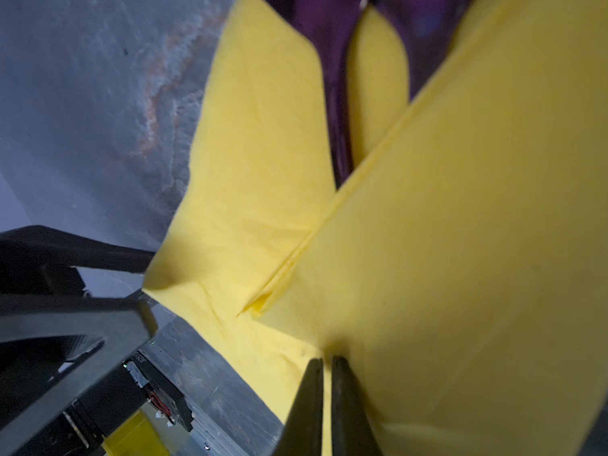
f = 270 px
The surface at x=189, y=13 is it farther from camera than the surface at x=157, y=273? Yes or no?
No.
How far is the surface at x=38, y=254 to the surface at x=189, y=13? No need to be exact. Reply in plain English.
The distance is about 130 millimeters.
Out of the surface at x=38, y=254 and the surface at x=374, y=401, which one is the farther away? Reply in plain English.
The surface at x=38, y=254 is further.
Less than 300 millimeters between the lens and the surface at x=238, y=342? Yes or no?
Yes.
closer one? the surface at x=23, y=137 / the surface at x=100, y=94
Reply in plain English.
It looks like the surface at x=100, y=94 is nearer.
